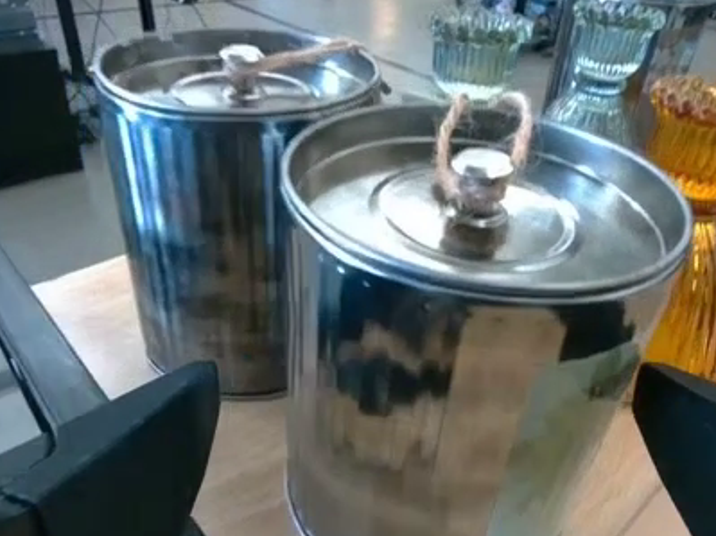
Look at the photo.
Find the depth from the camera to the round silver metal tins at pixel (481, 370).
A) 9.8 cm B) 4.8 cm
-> A
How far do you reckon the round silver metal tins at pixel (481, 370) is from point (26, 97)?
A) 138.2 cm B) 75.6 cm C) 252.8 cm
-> C
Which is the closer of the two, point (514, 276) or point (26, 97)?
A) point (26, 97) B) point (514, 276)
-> B
